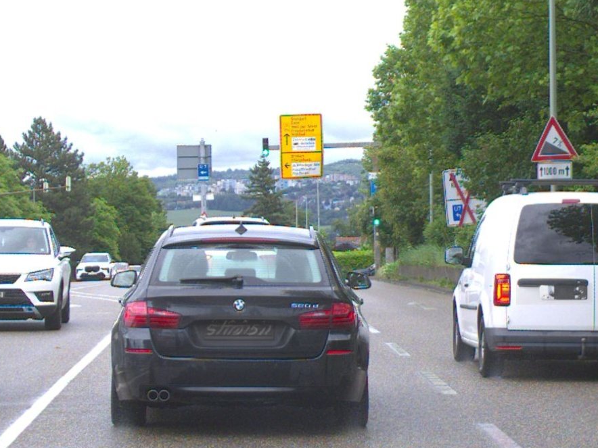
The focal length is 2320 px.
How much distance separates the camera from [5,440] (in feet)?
49.6

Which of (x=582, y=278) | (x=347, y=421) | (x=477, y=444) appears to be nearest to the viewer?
(x=477, y=444)

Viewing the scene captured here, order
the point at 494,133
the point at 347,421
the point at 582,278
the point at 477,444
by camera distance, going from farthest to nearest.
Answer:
the point at 494,133, the point at 582,278, the point at 347,421, the point at 477,444

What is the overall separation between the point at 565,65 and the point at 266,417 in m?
34.9

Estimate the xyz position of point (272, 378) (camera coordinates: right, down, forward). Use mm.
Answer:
(-169, 998, 15082)

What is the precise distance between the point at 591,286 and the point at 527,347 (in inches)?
31.7

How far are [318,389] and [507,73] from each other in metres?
37.3

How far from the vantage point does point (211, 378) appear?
15322mm

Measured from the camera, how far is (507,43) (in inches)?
1999

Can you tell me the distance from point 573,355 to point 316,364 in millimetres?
7141

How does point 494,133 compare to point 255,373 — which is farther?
point 494,133

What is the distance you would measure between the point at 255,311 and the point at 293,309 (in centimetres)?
26

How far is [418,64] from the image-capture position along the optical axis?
3115 inches

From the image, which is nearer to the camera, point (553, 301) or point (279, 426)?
point (279, 426)

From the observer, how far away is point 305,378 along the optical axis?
1534cm

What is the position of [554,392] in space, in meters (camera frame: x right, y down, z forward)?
(2.15, 1.41, 19.51)

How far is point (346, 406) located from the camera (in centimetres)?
1632

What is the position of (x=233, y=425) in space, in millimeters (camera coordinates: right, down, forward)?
(-456, 1391, 16071)

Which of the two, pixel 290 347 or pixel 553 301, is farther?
pixel 553 301

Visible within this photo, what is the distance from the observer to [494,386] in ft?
66.1

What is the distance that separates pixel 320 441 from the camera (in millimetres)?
15208

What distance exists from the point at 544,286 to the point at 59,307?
13.0 m

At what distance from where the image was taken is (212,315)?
1533 cm
